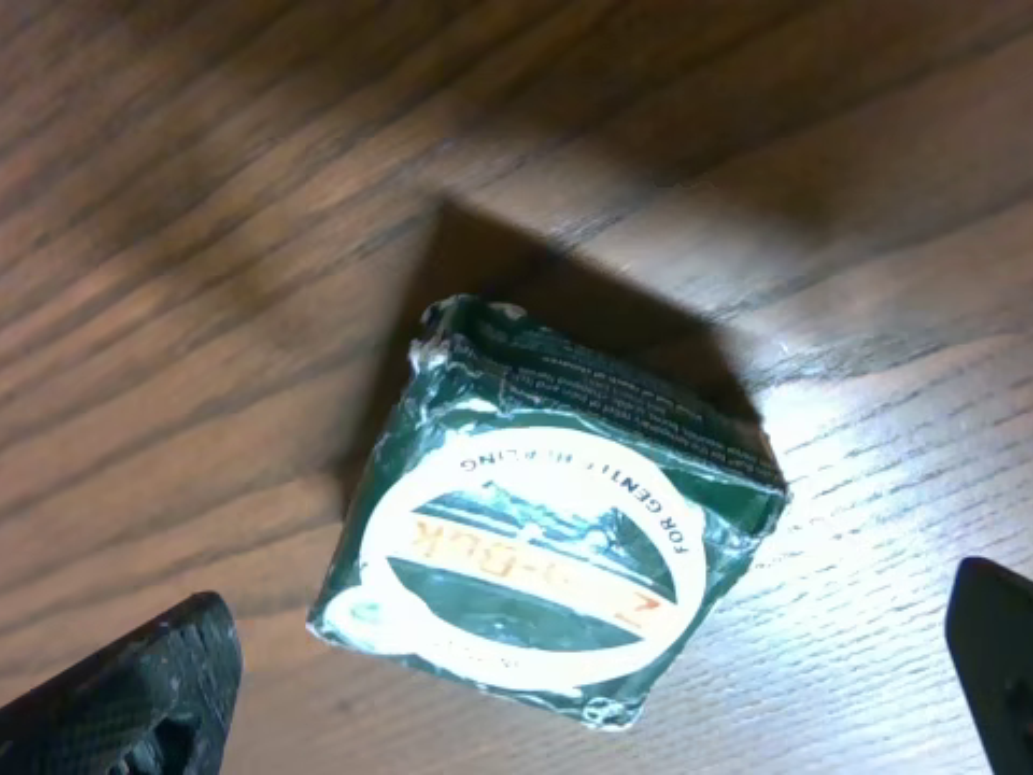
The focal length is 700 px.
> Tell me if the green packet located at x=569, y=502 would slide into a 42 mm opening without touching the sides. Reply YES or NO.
NO
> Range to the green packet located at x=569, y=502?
10.6 cm
